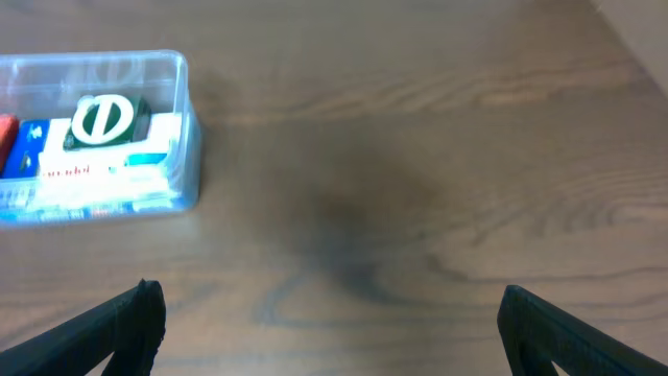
Centering the tool tip on the container at (x=130, y=177) calls for a sideways translation of 17.4 cm left.
Looking down the gripper's axis, the fingertips are behind the container at (x=130, y=177) by 19.6 cm.
